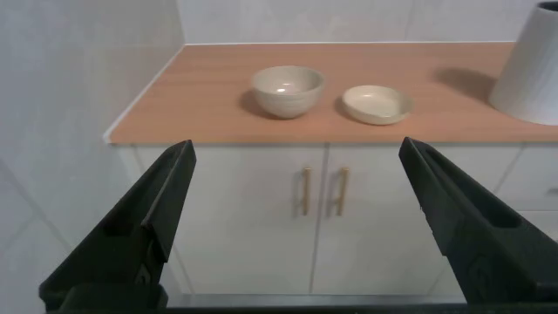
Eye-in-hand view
Does the bowl seen at column 288, row 85 span less than 20 centimeters in width?
yes
Pretend the robot grabs the drawer seen at column 527, row 191 and brings it to the handle seen at column 343, row 169. Does the gripper carry it left or right in the frame?
left
camera frame: the location of the drawer seen at column 527, row 191 relative to the bowl seen at column 288, row 85, as left/right, up/down, forward/back distances?
right by 54.5 centimeters / down by 23.0 centimeters / forward by 2.6 centimeters
Direction in the image for moving the bowl seen at column 288, row 85 to the handle seen at column 343, row 169? Answer up or down.
down
